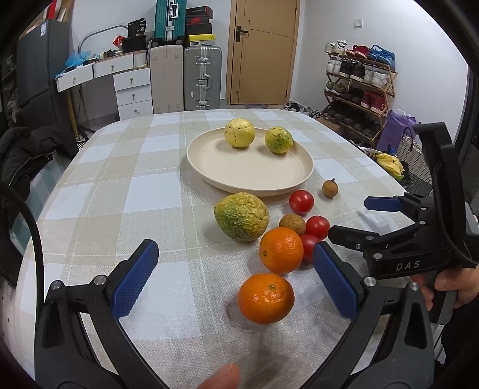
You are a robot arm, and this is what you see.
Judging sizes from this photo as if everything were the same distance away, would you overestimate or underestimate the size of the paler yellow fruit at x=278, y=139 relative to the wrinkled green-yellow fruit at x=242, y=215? underestimate
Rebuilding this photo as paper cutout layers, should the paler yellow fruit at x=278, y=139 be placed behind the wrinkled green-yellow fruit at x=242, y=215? yes
